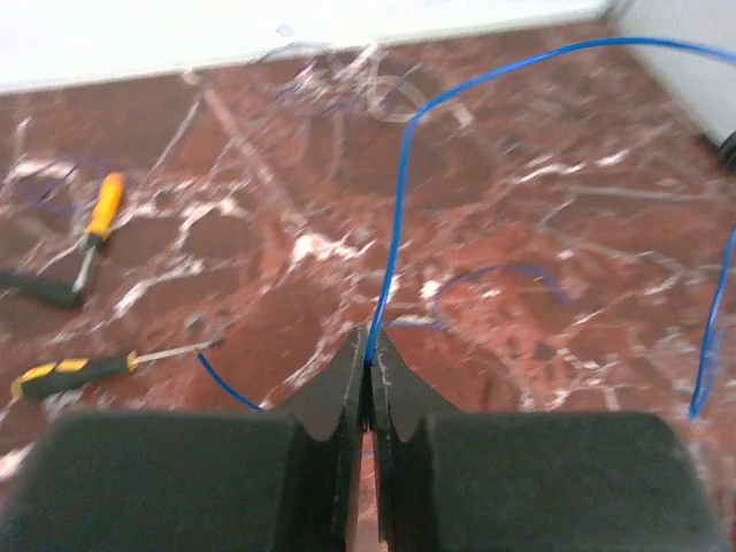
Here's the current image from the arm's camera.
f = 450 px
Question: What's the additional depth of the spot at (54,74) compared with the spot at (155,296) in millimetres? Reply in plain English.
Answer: Compared with the spot at (155,296), the spot at (54,74) is farther from the lens by 106 mm.

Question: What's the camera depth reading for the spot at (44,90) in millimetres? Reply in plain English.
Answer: The image puts the spot at (44,90) at a depth of 511 mm.

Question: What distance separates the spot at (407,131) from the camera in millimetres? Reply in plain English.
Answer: The range from the camera to the spot at (407,131) is 564 mm.

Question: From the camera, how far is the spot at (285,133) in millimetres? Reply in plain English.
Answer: The range from the camera to the spot at (285,133) is 534 mm.

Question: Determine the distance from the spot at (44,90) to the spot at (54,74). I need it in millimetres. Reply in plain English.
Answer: The spot at (44,90) and the spot at (54,74) sit about 28 mm from each other.

